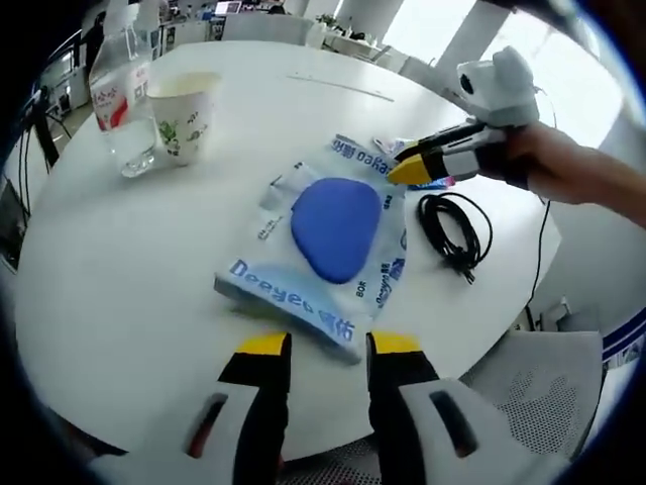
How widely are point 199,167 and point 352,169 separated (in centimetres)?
16.1

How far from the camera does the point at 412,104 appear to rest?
52.6 cm

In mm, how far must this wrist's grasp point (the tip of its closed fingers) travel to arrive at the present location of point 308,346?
22

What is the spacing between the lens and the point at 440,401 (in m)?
0.05

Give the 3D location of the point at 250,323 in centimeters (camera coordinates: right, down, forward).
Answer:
(-5.1, 5.3, 12.4)

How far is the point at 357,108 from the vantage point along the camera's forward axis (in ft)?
1.14

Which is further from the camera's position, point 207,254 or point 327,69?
point 327,69

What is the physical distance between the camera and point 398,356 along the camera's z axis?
0.276 feet

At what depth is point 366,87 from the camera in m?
0.47

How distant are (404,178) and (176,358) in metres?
0.25

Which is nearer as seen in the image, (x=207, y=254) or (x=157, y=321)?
(x=157, y=321)

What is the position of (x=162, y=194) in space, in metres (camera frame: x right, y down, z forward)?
(-0.149, -0.041, 0.143)

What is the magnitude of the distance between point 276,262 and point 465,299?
0.657 ft

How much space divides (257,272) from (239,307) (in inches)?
1.11

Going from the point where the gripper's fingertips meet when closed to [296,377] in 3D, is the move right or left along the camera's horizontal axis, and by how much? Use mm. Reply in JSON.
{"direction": "left", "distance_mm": 19}

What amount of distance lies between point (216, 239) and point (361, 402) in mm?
159

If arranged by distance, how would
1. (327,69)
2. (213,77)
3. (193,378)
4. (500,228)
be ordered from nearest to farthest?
(193,378) → (213,77) → (500,228) → (327,69)

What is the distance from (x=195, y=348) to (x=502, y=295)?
35.2cm

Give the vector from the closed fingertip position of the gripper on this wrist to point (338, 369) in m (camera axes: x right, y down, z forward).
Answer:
(0.009, 0.036, 0.001)

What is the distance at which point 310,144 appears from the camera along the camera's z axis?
23.6cm

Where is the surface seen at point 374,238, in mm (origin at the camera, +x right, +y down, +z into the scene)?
(41, -2, 187)

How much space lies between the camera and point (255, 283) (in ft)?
0.38

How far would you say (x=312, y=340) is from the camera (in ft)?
0.43

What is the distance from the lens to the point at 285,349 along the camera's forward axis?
0.300 ft

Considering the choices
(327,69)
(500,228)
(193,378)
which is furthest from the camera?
(327,69)

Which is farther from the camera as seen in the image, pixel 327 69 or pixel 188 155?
pixel 327 69

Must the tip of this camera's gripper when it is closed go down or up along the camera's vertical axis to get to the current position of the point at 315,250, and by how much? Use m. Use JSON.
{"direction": "up", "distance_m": 0.044}
